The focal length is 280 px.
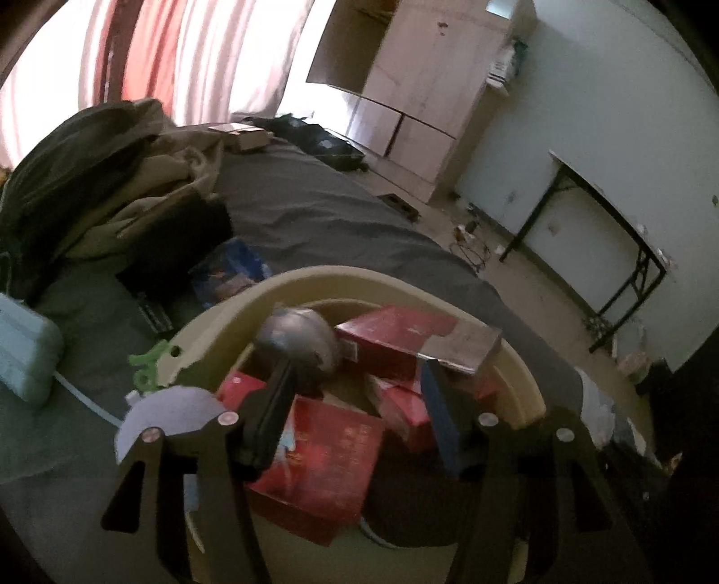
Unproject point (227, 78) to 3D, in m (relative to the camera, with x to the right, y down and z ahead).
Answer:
(-0.718, -1.259, 1.064)

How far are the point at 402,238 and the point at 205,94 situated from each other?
1.573 meters

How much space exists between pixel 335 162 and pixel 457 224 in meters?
0.802

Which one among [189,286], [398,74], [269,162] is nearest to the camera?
[189,286]

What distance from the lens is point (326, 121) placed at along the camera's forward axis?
1676 millimetres

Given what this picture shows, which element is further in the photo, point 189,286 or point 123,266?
point 189,286

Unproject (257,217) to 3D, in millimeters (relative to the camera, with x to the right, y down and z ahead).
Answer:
(-95, -81, 255)

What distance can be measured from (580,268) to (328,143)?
6.081 ft

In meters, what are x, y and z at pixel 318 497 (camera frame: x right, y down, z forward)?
(-0.013, 0.078, 0.087)

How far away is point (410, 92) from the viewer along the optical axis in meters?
1.262

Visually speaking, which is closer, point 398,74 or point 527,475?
point 527,475

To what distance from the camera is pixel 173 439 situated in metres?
0.062

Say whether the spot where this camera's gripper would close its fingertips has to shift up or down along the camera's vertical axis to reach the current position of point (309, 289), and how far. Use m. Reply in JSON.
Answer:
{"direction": "up", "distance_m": 0.041}

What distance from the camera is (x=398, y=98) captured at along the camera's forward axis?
1.320 m

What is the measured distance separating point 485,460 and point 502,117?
78.39 inches

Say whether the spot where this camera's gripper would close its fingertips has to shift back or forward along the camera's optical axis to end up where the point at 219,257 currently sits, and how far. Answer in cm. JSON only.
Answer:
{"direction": "forward", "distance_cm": 6.3}

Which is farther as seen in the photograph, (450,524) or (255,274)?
(255,274)

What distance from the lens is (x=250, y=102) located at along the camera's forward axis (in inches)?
52.85

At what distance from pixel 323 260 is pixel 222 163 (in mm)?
199

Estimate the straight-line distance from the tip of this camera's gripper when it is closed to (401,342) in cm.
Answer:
3.0

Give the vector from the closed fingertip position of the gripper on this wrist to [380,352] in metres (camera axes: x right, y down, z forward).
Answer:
(0.014, -0.007, 0.007)

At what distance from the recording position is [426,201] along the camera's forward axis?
157.7cm

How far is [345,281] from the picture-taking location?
191mm

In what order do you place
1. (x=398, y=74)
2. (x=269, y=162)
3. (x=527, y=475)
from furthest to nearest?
(x=398, y=74)
(x=269, y=162)
(x=527, y=475)

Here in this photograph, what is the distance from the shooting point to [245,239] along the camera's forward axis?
0.232 metres

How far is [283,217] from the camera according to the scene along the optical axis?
266 millimetres

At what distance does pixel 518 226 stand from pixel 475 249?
0.550 meters
